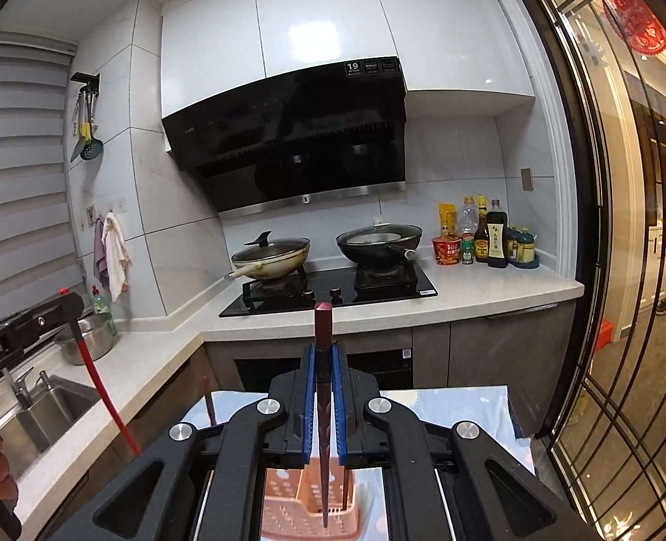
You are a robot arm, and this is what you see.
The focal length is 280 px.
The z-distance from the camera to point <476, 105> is 93.0 centimetres.
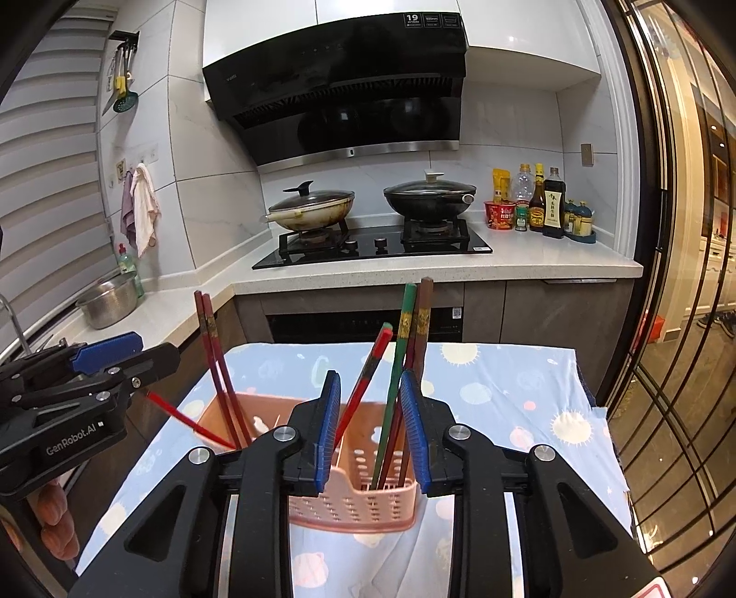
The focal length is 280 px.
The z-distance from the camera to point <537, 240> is 86.8 centimetres.
